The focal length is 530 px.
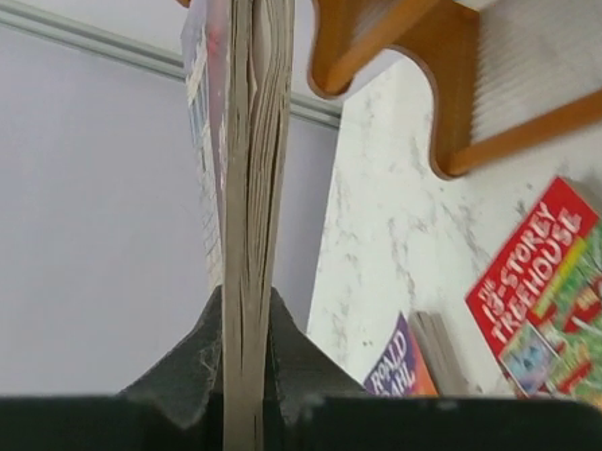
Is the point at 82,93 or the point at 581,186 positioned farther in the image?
the point at 82,93

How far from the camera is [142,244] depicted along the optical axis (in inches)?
29.55

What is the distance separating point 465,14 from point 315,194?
1.267 ft

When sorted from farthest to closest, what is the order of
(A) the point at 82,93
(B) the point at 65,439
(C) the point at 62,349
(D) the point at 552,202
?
(A) the point at 82,93 > (C) the point at 62,349 > (D) the point at 552,202 > (B) the point at 65,439

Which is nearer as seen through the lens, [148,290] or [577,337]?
[577,337]

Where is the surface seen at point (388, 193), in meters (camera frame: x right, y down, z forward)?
(0.105, -0.039, 0.653)

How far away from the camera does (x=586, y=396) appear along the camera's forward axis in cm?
33.1

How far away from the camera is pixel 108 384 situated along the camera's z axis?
0.708 m

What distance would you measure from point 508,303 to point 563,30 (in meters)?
0.229

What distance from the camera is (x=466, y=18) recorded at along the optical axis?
21.48 inches

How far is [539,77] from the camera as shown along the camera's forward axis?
18.06 inches

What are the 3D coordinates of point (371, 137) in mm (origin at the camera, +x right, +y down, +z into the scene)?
(95, -120, 734)

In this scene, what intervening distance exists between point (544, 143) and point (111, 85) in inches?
23.42

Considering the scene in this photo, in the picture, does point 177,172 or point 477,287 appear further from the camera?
point 177,172

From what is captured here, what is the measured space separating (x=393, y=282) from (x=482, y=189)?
0.497ft

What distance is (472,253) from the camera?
48.5cm

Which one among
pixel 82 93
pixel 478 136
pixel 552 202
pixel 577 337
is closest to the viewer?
pixel 577 337

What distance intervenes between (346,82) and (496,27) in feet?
0.607

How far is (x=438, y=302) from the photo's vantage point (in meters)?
0.513

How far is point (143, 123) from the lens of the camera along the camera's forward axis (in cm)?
77.3

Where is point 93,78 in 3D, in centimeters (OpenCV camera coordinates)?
(-30.6, -21.7, 75.2)

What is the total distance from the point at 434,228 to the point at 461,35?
19.5cm

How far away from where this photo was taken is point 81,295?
0.710 meters
